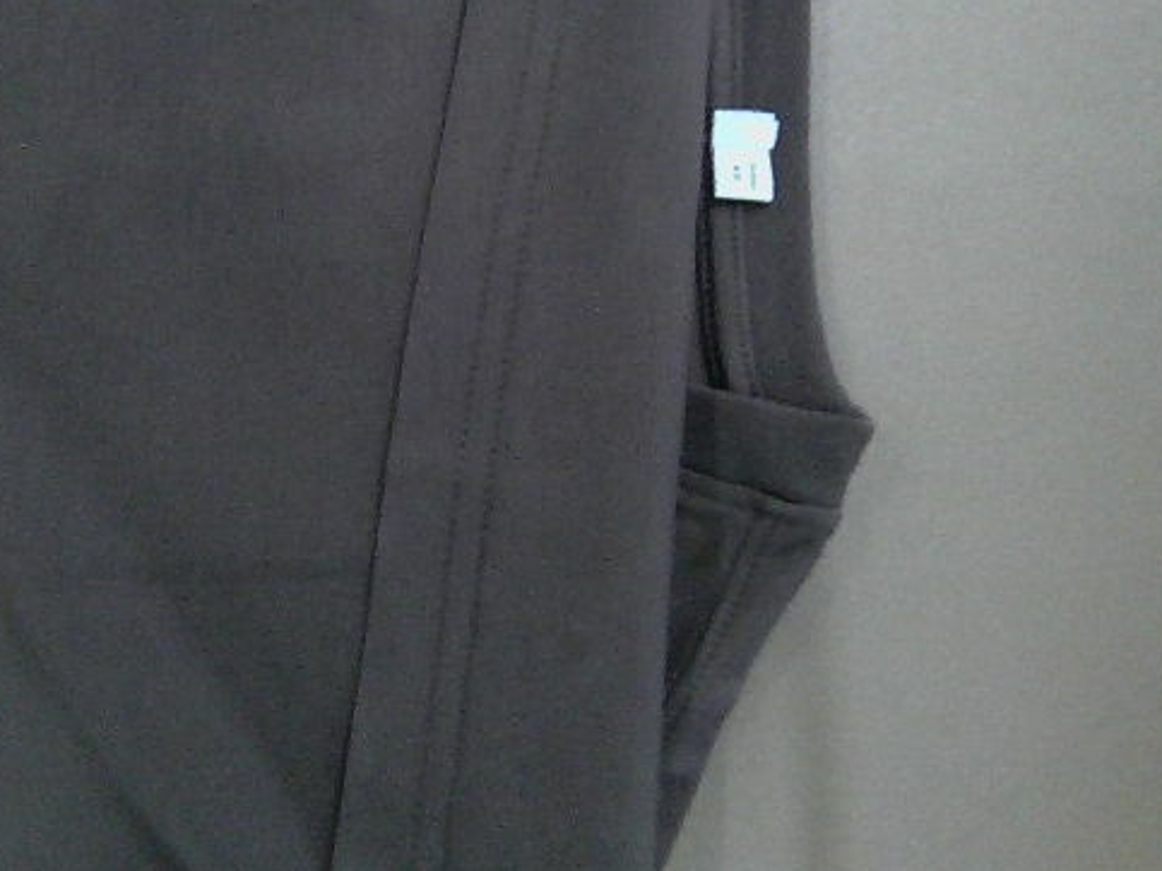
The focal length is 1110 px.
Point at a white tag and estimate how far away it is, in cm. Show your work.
Position in the image: (744, 138)
Edge pixels: (745, 111), (745, 198)
Span in the image = 198 − 111 = 87 px
Physical span ≈ 1.8 cm
Depth = focal length × physical span ÷ span in the image = 1110 × 1.8 ÷ 87 = 23.0 cm
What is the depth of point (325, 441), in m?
0.22
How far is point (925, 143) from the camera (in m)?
0.23
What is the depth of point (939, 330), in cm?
22.1
